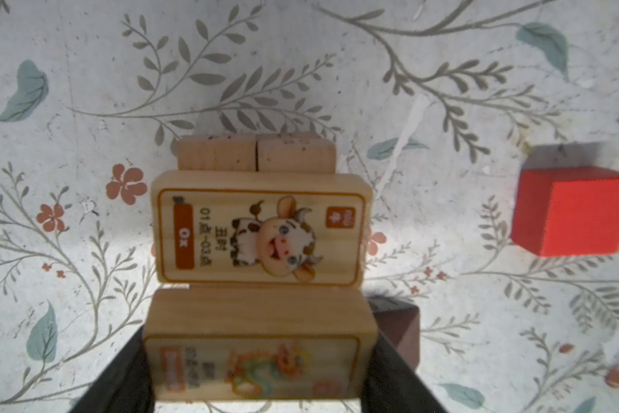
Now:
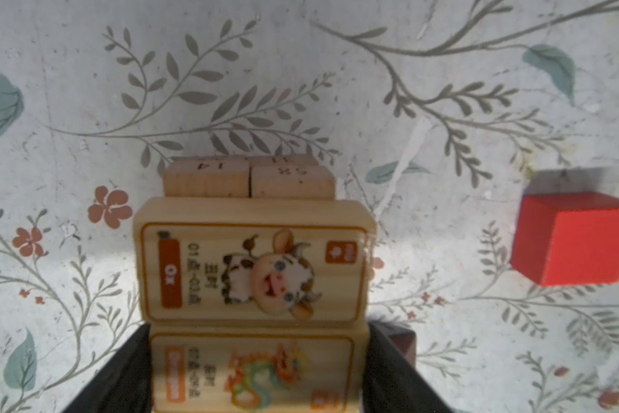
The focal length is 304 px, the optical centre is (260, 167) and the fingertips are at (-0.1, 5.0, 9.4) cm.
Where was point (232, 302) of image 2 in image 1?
[240, 264]
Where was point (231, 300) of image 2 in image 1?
[239, 262]
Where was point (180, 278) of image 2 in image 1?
[193, 241]
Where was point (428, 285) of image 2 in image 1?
[430, 259]
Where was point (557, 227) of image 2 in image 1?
[553, 197]
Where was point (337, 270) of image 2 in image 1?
[337, 234]
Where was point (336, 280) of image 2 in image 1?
[336, 244]
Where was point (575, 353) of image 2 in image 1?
[579, 330]
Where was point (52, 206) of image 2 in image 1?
[73, 183]
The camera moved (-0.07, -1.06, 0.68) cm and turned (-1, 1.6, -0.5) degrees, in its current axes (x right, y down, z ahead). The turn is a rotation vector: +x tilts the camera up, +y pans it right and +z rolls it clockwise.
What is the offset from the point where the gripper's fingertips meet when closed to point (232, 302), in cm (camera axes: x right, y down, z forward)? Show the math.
Same point in image 1: (240, 264)
Lens distortion: small
Without the rotation = (240, 264) rotated by (1, -1.6, 0.5) degrees = (231, 258)
Parallax in y = 258 - 302 = -44 px
Pixels from centre = 258 - 167 = 91 px
Depth = (focal length * move down - pixels from centre * move ahead) / parallax = (304 * (-1.06) - 91 * 0.68) / (-44) = (-322.24 - 61.88) / (-44) = -384.12 / (-44) = 8.7 cm
Right of the camera: about -0.8 cm
Down from the camera: about 3.6 cm
From the fingertips = (right, down, depth) - fingertips = (-0.8, 3.6, 8.7) - (-0.1, 5.0, 9.4) = (-0.7, -1.4, -0.7) cm
If I closed now, would that point be between the fingertips? maybe
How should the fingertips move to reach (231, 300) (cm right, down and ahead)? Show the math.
Same point in image 1: (239, 262)
Lens distortion: small
Without the rotation = (239, 262) rotated by (1, -1.6, 0.5) degrees = (230, 256)
Parallax in y = 256 - 300 = -44 px
Pixels from centre = 256 - 167 = 89 px
Depth = (focal length * move down - pixels from centre * move ahead) / parallax = (304 * (-1.06) - 89 * 0.68) / (-44) = (-322.24 - 60.52) / (-44) = -382.76 / (-44) = 8.7 cm
Right of the camera: about -0.8 cm
Down from the camera: about 3.5 cm
From the fingertips = (right, down, depth) - fingertips = (-0.8, 3.5, 8.7) - (-0.1, 5.0, 9.4) = (-0.7, -1.5, -0.7) cm
If I closed now, would that point be between the fingertips? maybe
